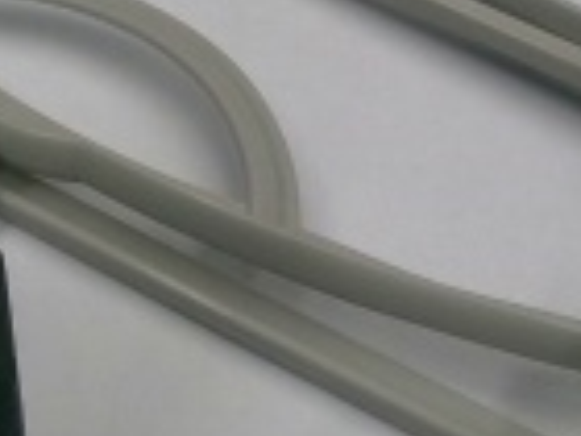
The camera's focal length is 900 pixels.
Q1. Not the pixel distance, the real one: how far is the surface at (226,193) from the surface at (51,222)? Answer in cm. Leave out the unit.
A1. 4

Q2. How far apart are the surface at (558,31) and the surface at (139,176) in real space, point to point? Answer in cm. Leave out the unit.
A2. 12

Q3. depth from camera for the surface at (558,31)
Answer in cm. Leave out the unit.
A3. 23

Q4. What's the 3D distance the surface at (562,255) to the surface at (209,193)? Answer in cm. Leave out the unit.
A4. 7

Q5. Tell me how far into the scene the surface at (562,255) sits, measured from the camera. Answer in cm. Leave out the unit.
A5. 19

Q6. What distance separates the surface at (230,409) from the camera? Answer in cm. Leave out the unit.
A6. 16

